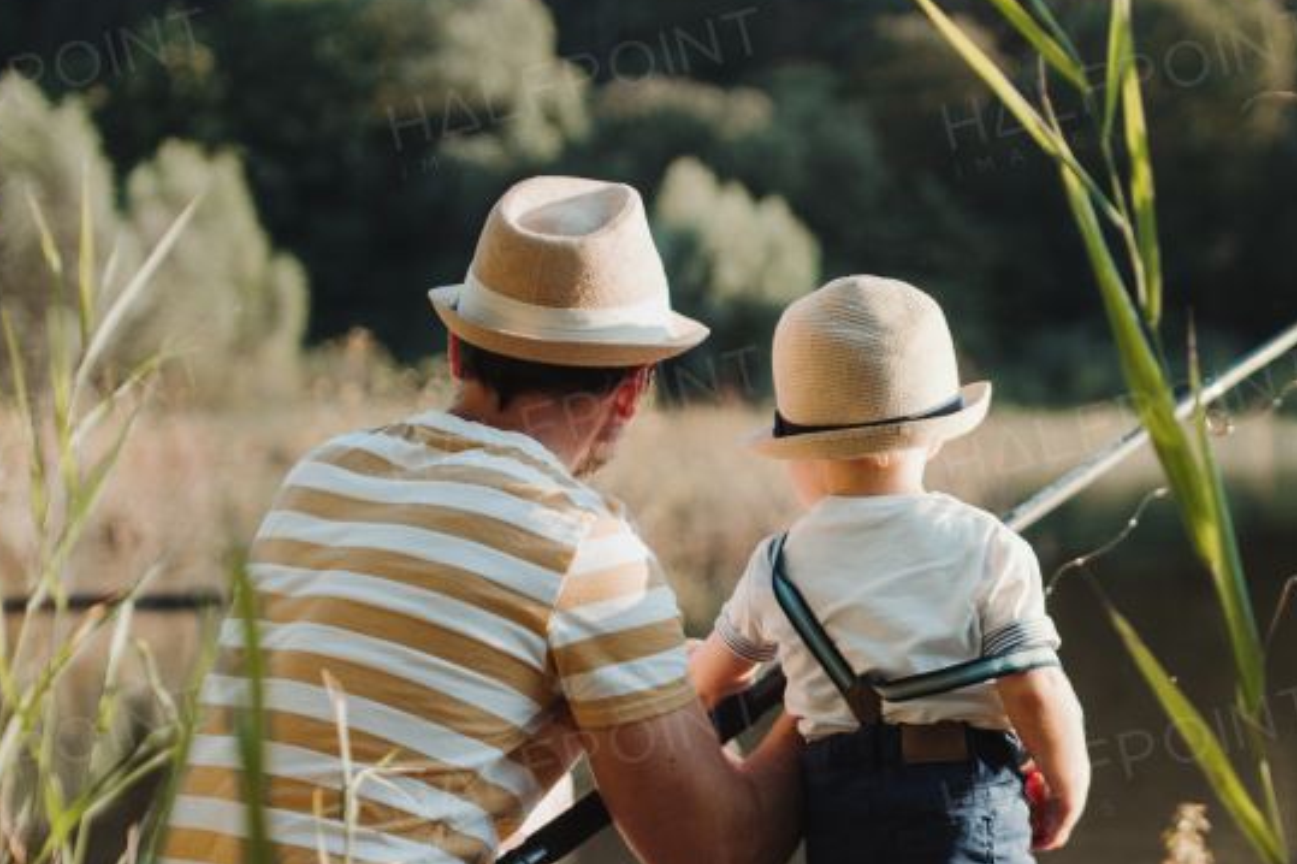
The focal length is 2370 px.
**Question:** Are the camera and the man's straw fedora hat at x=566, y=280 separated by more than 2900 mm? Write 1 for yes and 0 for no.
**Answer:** 0

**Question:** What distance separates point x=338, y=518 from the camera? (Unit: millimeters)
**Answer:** It's roughly 2127 mm from the lens.

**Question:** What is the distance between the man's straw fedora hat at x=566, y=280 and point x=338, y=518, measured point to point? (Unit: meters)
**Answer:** That's roughly 0.310 m.

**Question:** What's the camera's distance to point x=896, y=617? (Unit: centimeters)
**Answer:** The camera is 233.9 cm from point x=896, y=617.

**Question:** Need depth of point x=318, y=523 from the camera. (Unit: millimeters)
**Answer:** 2128 mm or so.

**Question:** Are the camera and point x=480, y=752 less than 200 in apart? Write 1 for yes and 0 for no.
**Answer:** 1

